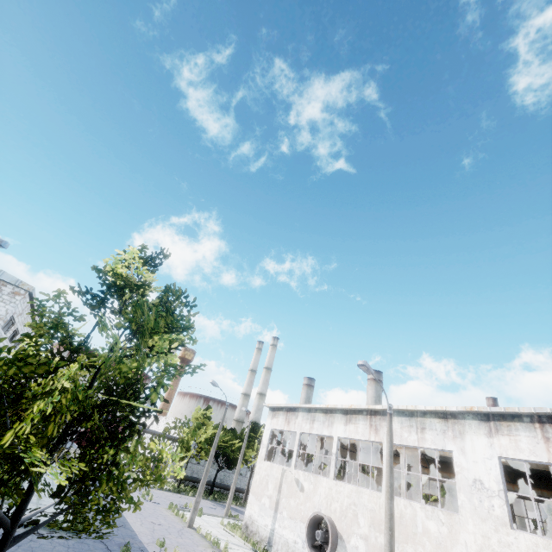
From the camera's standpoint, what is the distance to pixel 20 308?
2019cm

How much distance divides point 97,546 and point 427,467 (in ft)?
95.5

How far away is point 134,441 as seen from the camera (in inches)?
236

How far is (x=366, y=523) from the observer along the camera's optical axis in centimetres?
1580

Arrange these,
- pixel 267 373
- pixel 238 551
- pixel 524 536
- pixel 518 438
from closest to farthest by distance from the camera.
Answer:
pixel 524 536, pixel 518 438, pixel 238 551, pixel 267 373

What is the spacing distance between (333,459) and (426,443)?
687 centimetres

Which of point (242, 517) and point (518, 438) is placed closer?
point (518, 438)

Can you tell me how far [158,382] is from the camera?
19.0 ft

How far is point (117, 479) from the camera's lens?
5.48 m

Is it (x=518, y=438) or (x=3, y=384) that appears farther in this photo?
(x=518, y=438)

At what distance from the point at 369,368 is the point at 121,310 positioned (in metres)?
11.3

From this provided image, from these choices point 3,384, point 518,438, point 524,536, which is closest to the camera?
point 3,384

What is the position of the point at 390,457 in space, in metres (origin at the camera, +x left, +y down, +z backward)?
(-5.11, 8.13, -12.35)

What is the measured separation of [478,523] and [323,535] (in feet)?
29.6

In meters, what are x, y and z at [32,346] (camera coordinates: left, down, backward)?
(4.66, 1.34, -5.28)

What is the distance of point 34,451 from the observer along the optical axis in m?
4.13

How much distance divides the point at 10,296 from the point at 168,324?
62.4ft

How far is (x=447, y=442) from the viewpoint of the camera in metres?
14.8

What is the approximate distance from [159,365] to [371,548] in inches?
690

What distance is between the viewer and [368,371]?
13375 millimetres

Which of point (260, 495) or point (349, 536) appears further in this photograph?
point (260, 495)

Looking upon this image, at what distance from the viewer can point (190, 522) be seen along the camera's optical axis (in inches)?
827

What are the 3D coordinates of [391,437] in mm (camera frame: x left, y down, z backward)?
(-5342, 7503, -12805)
